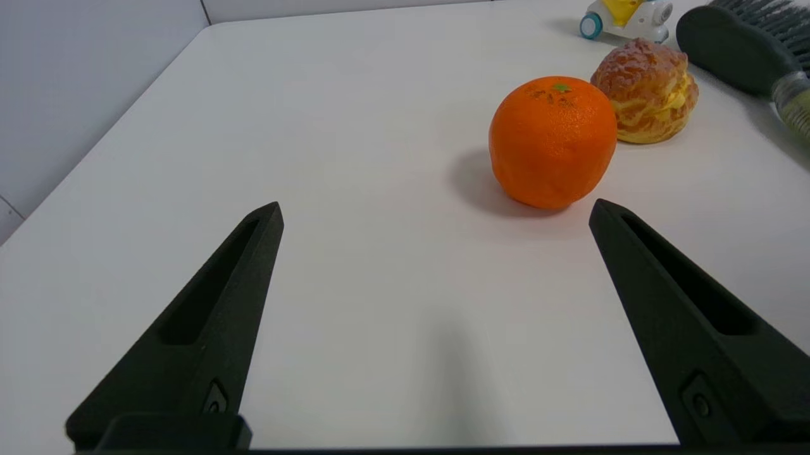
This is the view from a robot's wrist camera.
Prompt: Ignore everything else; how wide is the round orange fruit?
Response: 69 mm.

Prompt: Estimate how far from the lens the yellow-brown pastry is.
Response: 282 mm.

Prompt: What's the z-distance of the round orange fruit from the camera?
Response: 215 mm.

